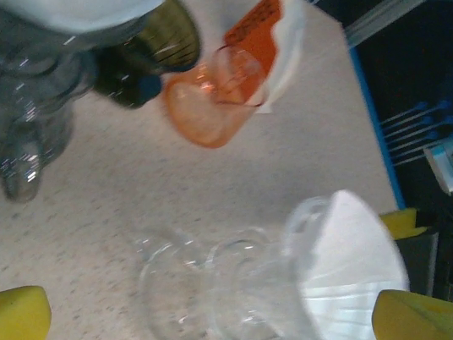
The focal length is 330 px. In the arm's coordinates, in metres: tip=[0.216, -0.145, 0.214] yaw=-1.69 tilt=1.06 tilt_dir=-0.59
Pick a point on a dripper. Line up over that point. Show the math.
Dripper: at (193, 283)
Spot straight below the gripper: (35, 320)
Offset right in the image ≈ 0.140 m
Offset up in the image ≈ 0.038 m
Image right, in the arm's axes = (cos(yaw), sin(yaw)) = (cos(-1.69), sin(-1.69)) = (-0.119, -0.993)
Image up, in the arm's axes = (-sin(yaw), cos(yaw)) = (0.993, -0.119)
Move = offset right × image right + offset up × image up = 0.140 × (-0.119, -0.993) + 0.038 × (0.993, -0.119) = (0.021, -0.144) m
Target = tip + move = (0.216, -0.145) + (0.021, -0.144) = (0.237, -0.289) m
Length of the move = √(0.021² + (-0.144)²) = 0.146 m
Lined up to begin with (within 0.02 m)? 0.146 ≥ 0.02, so no
